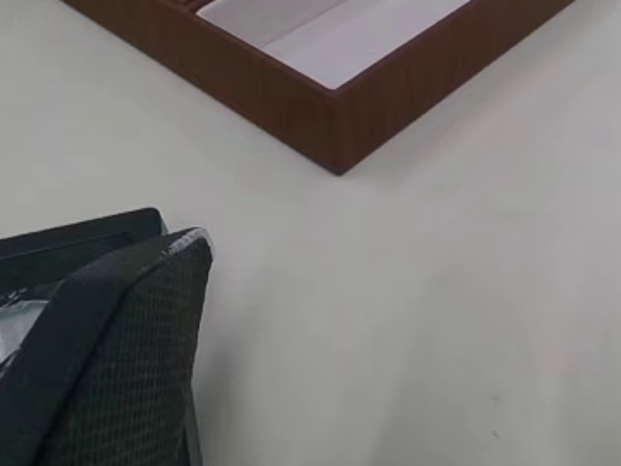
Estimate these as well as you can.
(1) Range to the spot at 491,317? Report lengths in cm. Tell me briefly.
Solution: Estimated at 15.1 centimeters.
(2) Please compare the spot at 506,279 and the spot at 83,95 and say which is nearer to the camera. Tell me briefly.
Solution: The spot at 506,279, by the look of it.
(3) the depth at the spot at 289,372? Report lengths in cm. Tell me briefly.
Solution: 14.7 centimeters from the camera.
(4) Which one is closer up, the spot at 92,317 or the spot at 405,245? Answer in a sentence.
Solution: The spot at 92,317 is closer.
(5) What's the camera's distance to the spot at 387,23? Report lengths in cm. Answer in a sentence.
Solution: That's 24.0 centimeters.
